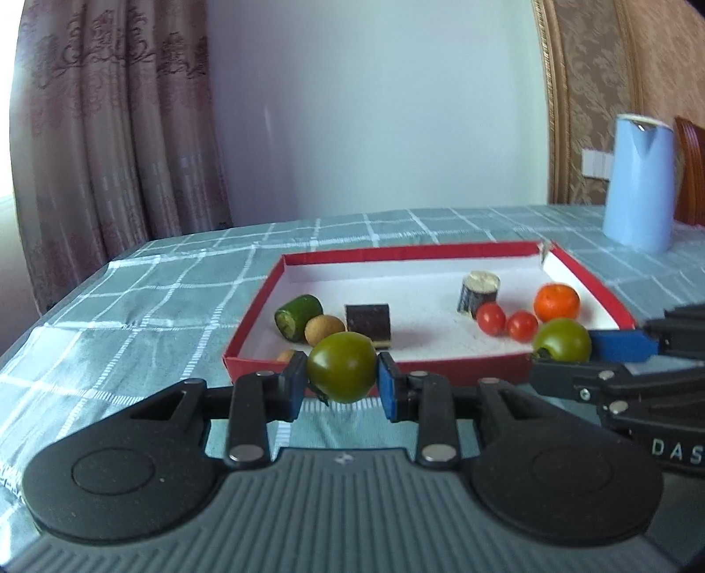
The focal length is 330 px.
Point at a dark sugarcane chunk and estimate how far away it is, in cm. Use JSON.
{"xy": [367, 321], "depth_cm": 23.6}
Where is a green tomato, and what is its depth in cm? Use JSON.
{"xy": [343, 372], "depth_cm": 13.8}
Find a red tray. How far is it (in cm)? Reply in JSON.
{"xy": [610, 303], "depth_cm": 22.4}
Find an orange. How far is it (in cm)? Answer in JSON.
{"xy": [556, 302], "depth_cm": 23.9}
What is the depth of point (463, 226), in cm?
52.9
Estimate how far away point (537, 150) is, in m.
0.942
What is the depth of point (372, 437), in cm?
17.9
